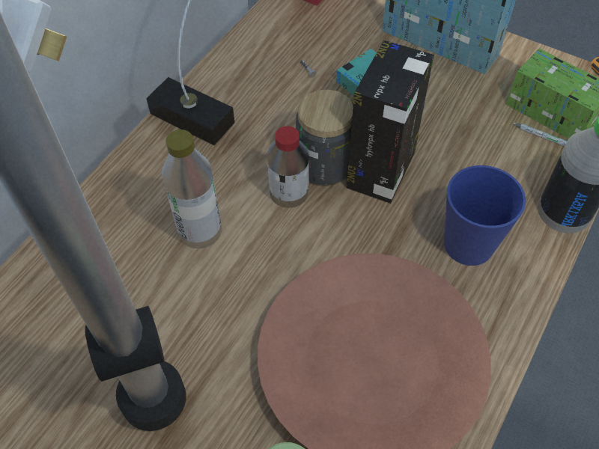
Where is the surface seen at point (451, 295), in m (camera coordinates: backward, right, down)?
(-0.840, 0.181, 0.085)

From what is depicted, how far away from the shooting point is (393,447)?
0.747 meters

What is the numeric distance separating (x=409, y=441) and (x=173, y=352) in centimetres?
28.7

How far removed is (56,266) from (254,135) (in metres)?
0.548

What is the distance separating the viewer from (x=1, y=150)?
0.384 m

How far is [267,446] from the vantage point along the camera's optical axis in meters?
0.763

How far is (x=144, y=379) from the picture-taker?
0.696 meters

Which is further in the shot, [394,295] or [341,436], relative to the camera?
[394,295]

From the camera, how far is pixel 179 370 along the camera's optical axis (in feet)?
2.666

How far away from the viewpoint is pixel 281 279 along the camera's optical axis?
2.883ft

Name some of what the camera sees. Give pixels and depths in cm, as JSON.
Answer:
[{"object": "bottle", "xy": [288, 168], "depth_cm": 87.3}]

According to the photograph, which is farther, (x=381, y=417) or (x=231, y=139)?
(x=231, y=139)

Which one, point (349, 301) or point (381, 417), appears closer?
point (381, 417)

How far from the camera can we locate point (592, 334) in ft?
6.092

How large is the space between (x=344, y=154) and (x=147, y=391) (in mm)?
389

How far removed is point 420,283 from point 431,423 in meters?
0.171

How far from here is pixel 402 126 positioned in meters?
0.815

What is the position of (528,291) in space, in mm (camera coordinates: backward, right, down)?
(-866, 282, 83)
